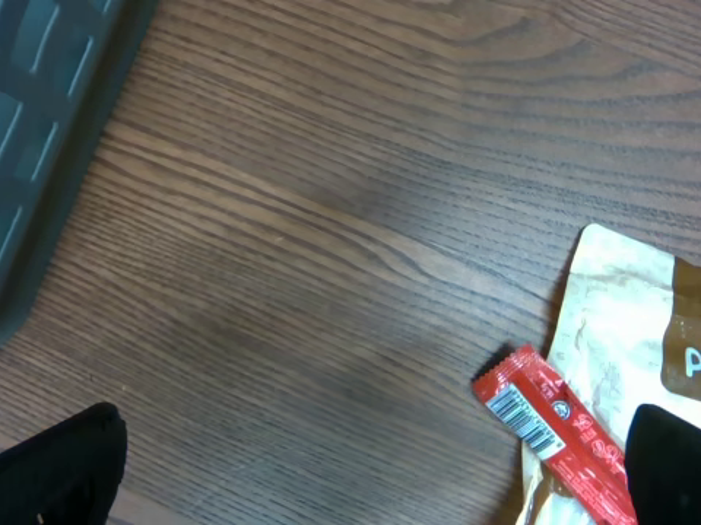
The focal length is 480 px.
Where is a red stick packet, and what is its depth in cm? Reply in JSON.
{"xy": [522, 391], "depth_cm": 20.6}
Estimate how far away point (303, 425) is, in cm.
22.0
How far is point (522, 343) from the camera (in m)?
0.219
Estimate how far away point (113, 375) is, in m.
0.224
